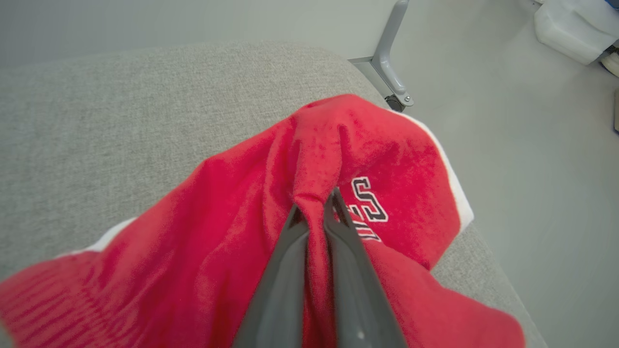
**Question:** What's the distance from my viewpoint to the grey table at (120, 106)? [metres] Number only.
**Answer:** 0.163

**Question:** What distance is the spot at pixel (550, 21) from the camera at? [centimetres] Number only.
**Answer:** 109.5

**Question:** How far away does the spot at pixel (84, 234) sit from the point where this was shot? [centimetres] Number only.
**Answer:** 11.5

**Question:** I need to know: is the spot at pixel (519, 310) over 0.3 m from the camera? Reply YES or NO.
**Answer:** NO

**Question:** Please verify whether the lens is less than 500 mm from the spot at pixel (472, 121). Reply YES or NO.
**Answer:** NO

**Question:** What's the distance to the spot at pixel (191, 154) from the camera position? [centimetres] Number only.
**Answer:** 15.2

